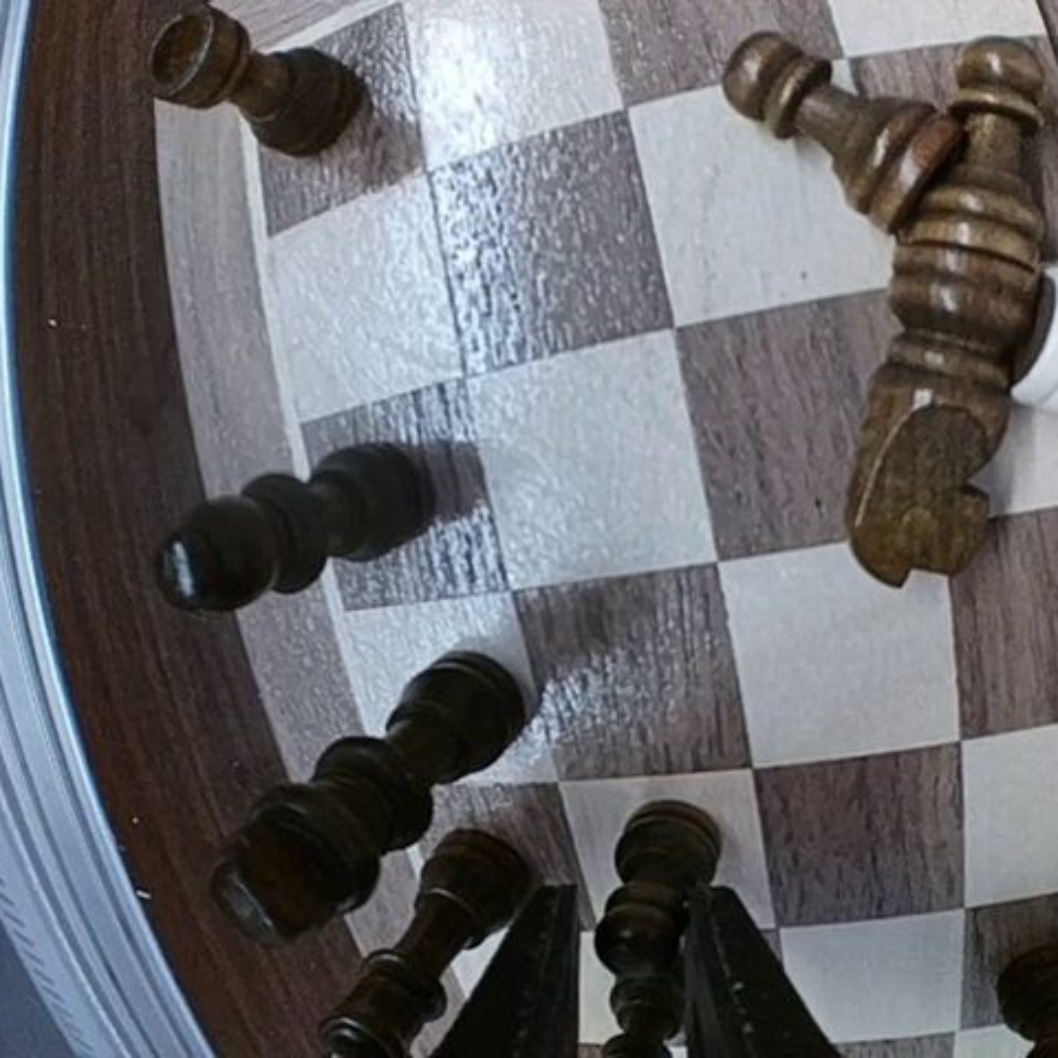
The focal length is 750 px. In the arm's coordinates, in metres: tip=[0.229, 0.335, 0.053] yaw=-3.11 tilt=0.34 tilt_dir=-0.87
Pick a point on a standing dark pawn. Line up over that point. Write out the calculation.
Standing dark pawn: at (657, 871)
Spot straight below the gripper: (631, 924)
Gap right in the image: about 0.003 m
Gap up in the image: about 0.005 m
Image right, in the arm's axes = (cos(yaw), sin(yaw)) = (cos(-3.11), sin(-3.11)) = (-1.000, -0.032)
Image up, in the arm's axes = (-sin(yaw), cos(yaw)) = (0.032, -1.000)
Move = gap right * image right + gap up * image up = 0.003 * (-1.000, -0.032) + 0.005 * (0.032, -1.000) = (-0.003, -0.005) m
Goal = tip + move = (0.229, 0.335) + (-0.003, -0.005) = (0.226, 0.330) m
Length of the move = sqrt((-0.003)^2 + (-0.005)^2) = 0.006 m
Lined up to begin with (within 0.02 m)? 0.006 < 0.02, so yes
